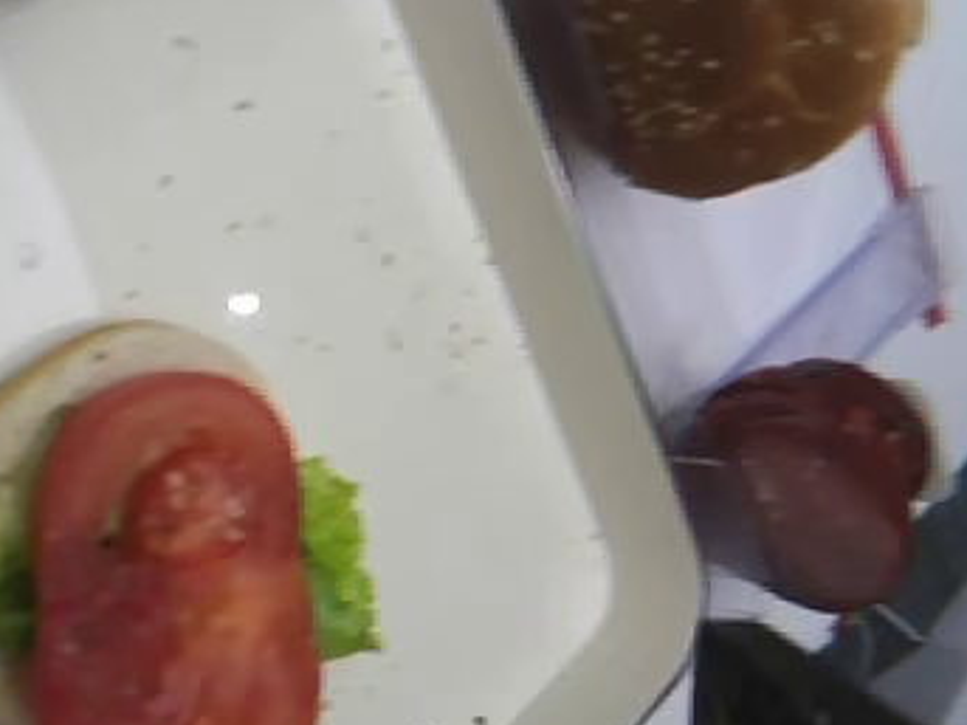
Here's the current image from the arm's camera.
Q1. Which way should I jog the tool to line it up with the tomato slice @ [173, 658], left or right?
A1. left

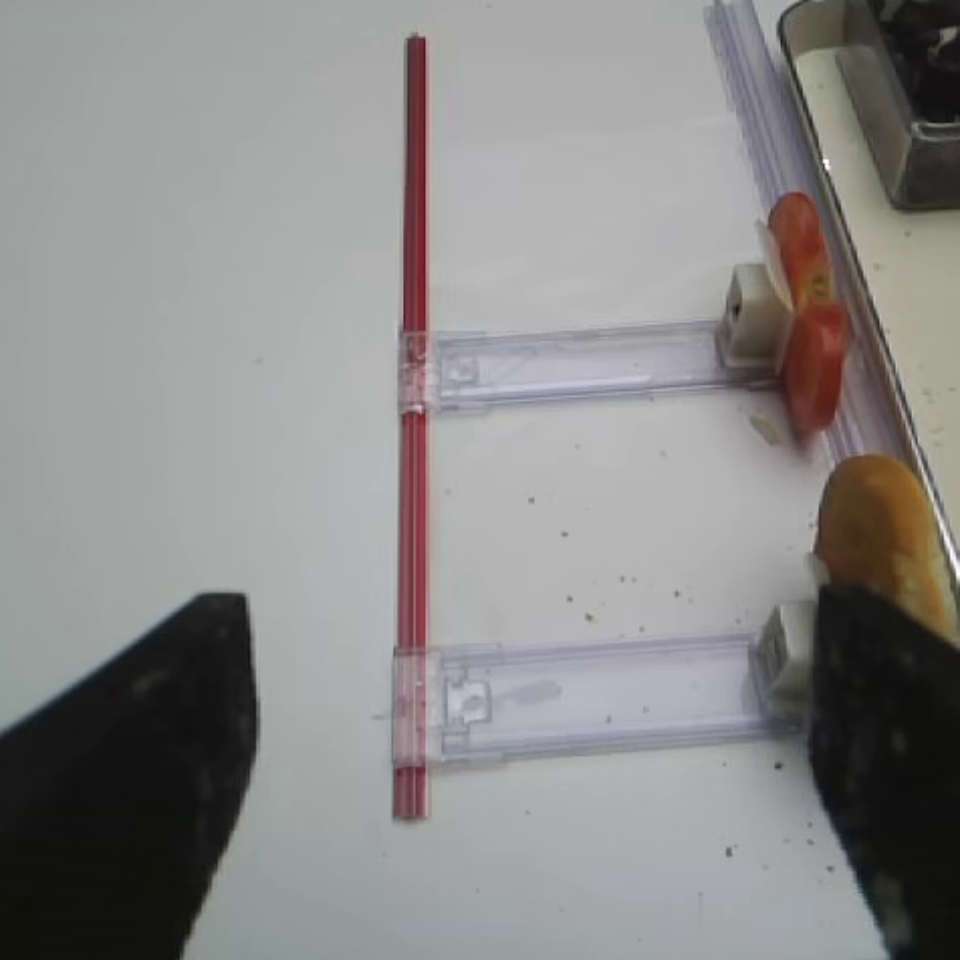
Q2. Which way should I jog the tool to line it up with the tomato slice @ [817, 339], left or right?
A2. right

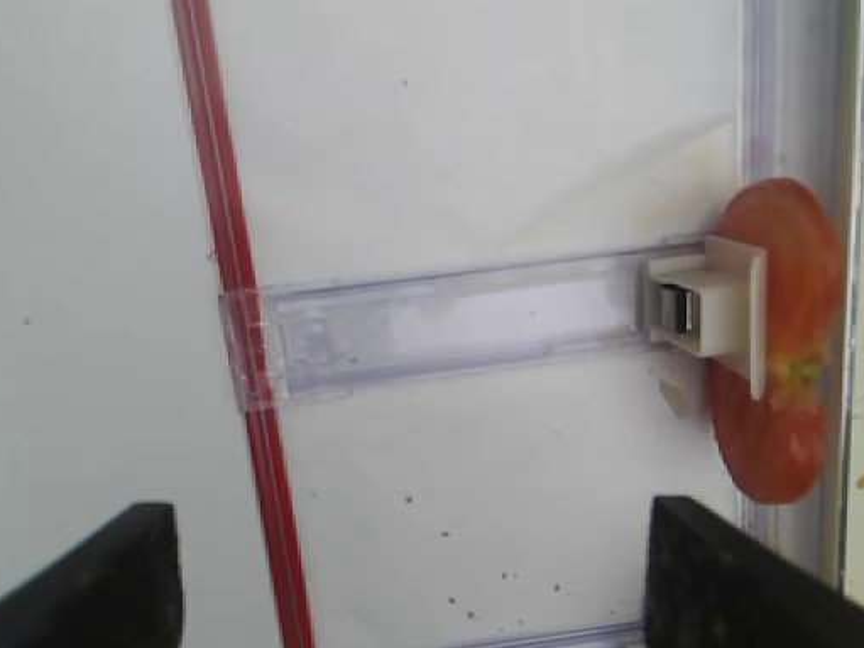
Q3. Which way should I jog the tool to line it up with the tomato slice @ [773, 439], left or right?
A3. right

